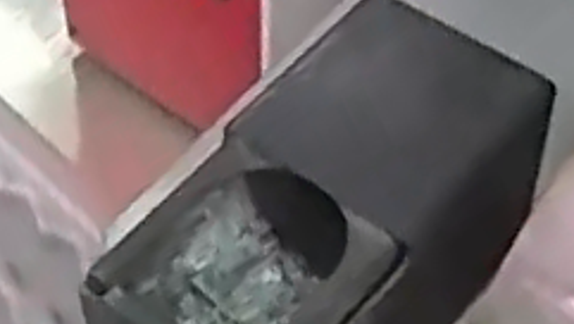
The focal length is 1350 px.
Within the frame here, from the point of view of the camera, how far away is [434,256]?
306mm

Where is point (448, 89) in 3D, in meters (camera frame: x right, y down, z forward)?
(0.037, -0.017, 0.318)

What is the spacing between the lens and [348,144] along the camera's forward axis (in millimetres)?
315

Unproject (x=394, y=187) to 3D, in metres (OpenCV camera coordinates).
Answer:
(0.024, 0.006, 0.307)

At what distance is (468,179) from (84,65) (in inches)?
14.67

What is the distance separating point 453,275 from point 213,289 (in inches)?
2.49

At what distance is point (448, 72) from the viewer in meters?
0.321

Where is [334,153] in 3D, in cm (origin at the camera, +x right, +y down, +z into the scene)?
(1.1, -0.2, 31.4)

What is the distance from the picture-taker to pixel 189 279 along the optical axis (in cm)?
33.2

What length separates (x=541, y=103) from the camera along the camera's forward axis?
32.4 cm

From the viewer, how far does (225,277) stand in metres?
0.343

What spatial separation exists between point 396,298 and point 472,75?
0.057 m

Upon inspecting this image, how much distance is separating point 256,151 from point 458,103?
48 millimetres

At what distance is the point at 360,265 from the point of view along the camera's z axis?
296mm

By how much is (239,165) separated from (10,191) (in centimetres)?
27.5

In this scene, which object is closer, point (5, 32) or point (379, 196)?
point (379, 196)

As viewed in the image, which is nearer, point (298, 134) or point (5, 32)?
point (298, 134)

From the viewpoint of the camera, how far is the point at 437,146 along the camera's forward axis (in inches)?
12.25

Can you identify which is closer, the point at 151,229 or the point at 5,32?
the point at 151,229

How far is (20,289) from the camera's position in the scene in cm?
53.2
